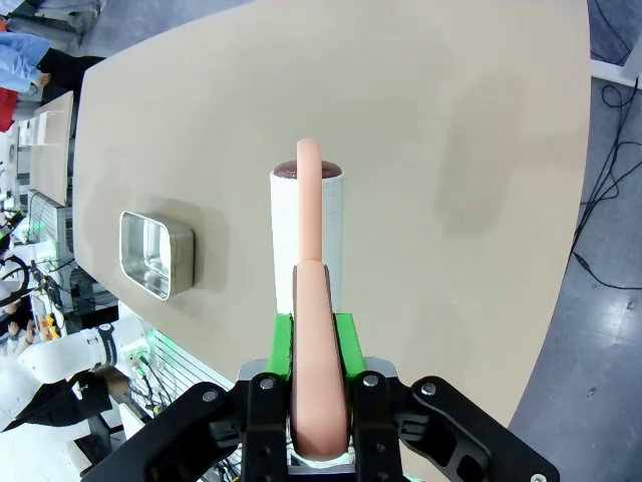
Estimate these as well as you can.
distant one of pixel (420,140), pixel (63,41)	pixel (63,41)
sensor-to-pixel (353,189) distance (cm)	40.3
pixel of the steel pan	(156,254)
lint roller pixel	(306,242)
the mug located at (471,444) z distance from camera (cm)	Not in the image.
